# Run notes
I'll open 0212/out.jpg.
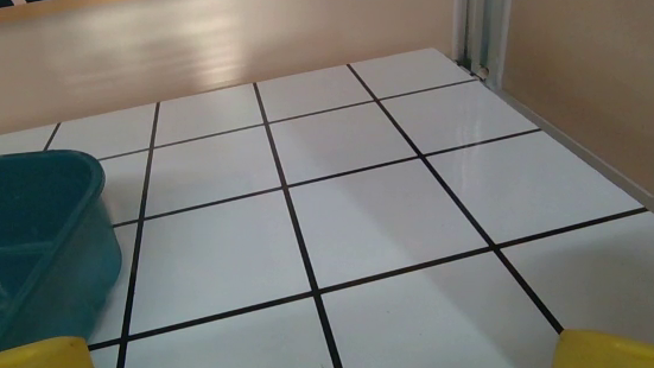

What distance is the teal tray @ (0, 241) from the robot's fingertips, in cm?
28.2 cm.
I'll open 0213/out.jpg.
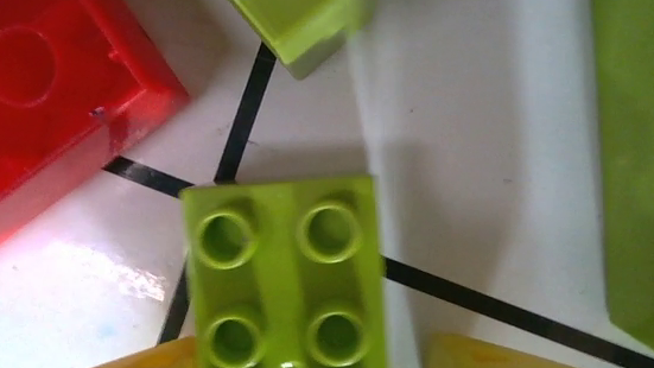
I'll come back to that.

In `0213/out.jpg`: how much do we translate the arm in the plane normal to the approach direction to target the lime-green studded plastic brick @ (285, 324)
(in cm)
Left: 0.6 cm, up: 1.7 cm.
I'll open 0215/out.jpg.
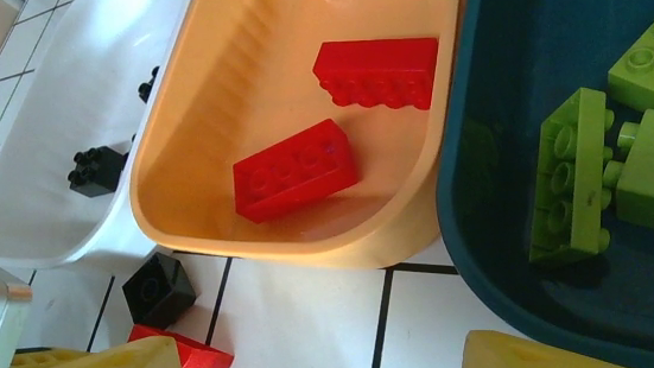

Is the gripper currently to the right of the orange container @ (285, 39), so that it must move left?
Yes.
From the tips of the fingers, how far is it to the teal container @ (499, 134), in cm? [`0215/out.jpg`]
13.7 cm.
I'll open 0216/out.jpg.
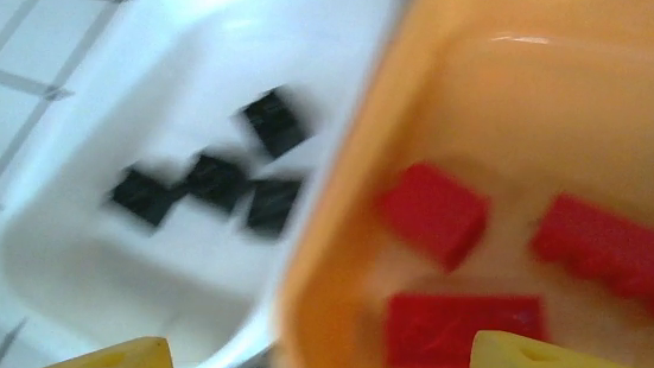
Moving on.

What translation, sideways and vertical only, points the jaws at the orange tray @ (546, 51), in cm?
Right: 13.0 cm, up: 2.4 cm.
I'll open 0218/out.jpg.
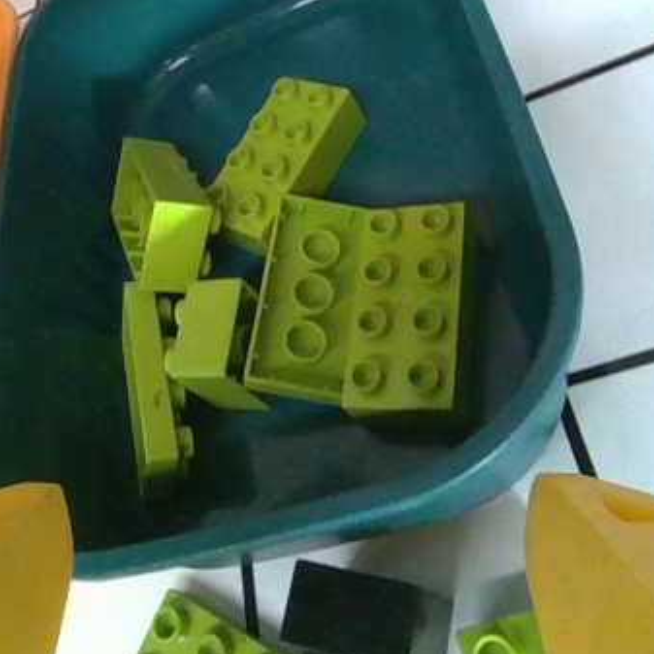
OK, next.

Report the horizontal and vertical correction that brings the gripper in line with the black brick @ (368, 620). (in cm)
Right: 1.8 cm, down: 8.2 cm.
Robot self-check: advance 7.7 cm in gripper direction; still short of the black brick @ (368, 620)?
No.
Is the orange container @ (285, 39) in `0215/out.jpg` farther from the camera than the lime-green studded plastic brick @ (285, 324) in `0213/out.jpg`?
Yes.
